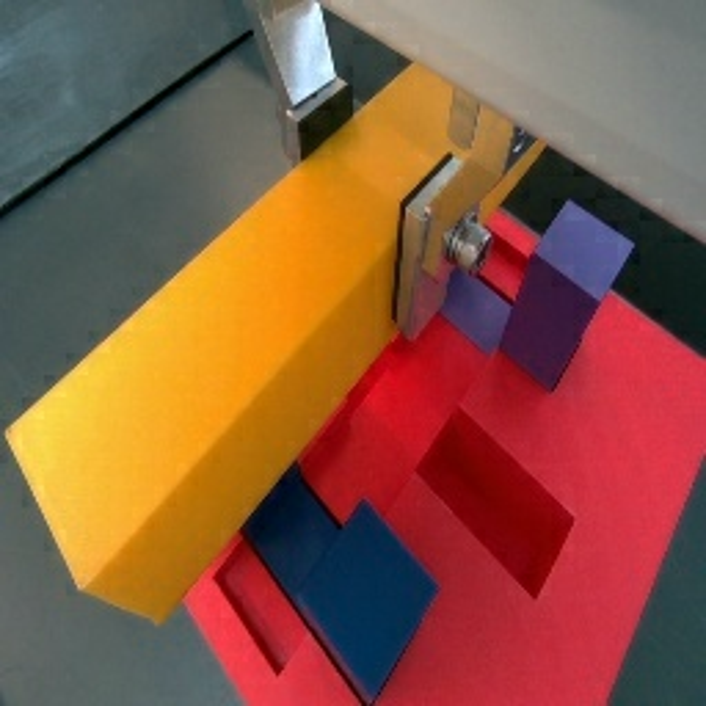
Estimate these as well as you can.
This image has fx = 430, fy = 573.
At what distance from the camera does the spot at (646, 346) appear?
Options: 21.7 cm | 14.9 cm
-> 21.7 cm
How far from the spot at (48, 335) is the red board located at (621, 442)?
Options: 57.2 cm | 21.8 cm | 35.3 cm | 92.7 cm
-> 35.3 cm
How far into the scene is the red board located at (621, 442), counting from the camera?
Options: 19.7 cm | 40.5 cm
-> 19.7 cm
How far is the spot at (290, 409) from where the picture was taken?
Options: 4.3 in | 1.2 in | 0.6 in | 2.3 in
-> 4.3 in
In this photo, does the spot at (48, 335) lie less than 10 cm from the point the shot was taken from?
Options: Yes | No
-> No
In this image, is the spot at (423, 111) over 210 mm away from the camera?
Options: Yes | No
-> No
